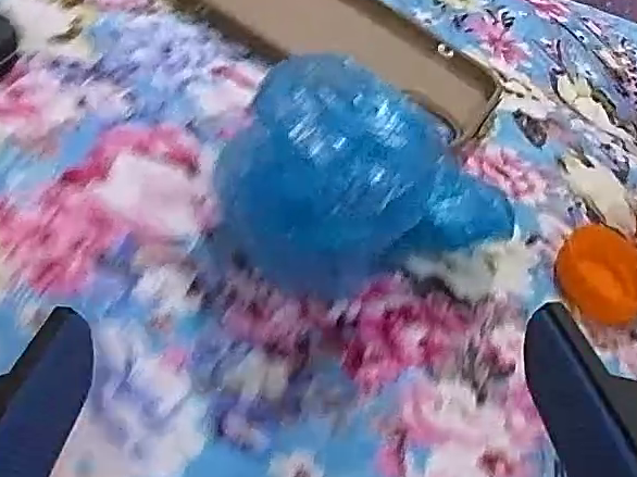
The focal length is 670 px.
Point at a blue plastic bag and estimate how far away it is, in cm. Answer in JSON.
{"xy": [345, 168], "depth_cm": 17.1}
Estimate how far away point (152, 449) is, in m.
0.143
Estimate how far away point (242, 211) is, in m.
0.175
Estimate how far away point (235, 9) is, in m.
0.296
